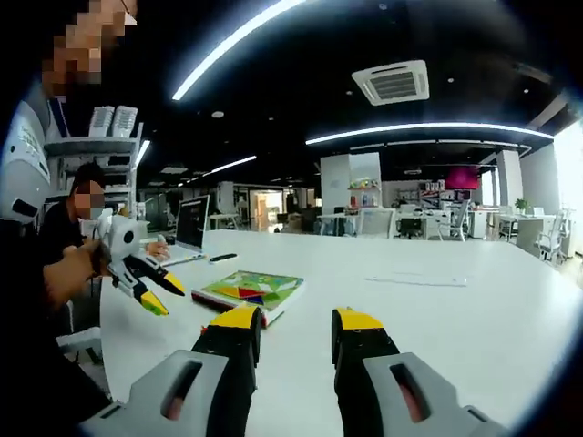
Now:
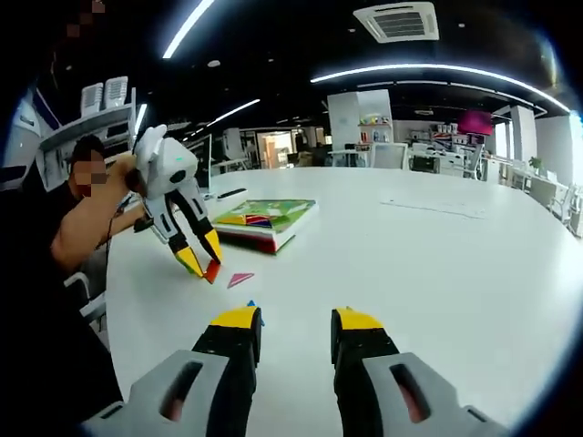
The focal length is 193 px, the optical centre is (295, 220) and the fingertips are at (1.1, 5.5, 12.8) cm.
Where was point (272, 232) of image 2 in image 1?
[264, 309]
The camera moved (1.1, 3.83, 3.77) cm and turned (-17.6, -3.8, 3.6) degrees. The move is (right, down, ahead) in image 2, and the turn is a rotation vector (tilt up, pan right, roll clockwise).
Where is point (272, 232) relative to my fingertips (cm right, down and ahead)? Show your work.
Match in image 1: (264, 309)
Lens distortion: too large to triangulate
Depth ≈ 29.2 cm
Right of the camera = (x − centre x) × depth / focal length = (272 − 295) × 29.2 / 193 = -3.5 cm
Down from the camera = (y − centre y) × depth / focal length = (232 − 220) × 29.2 / 193 = 1.8 cm
Offset = (right, down, depth) − fingertips = (-3.5, 1.8, 29.2) − (1.1, 5.5, 12.8) = (-4.6, -3.7, 16.4) cm
Is that point where the fingertips would close? no
